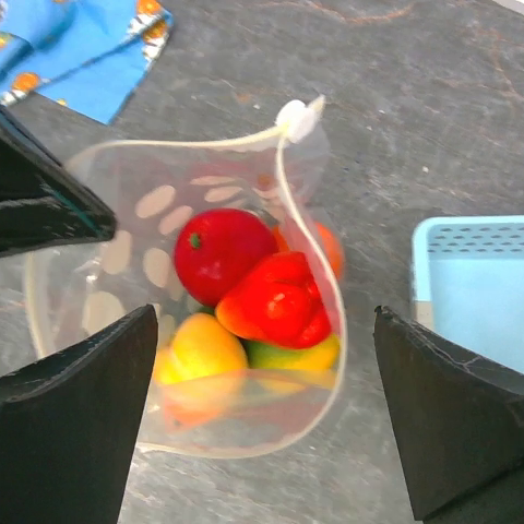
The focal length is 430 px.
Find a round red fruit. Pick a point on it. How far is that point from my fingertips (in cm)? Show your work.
Where the fingertips would meet: pixel (264, 311), depth ~ 14.9 cm
Round red fruit: pixel (219, 253), depth ~ 29.9 cm
Forward = object depth - fingertip depth = 29.9 - 14.9 = 15.0 cm
Right of the fingertips ~ -3.3 cm
Down from the fingertips ~ -2.4 cm
Distance = sqrt(forward**2 + right**2 + down**2) = sqrt(15.0**2 + (-3.3)**2 + (-2.4)**2) = 15.5 cm
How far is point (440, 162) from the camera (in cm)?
42.7
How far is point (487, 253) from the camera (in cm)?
37.7
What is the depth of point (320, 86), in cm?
46.4
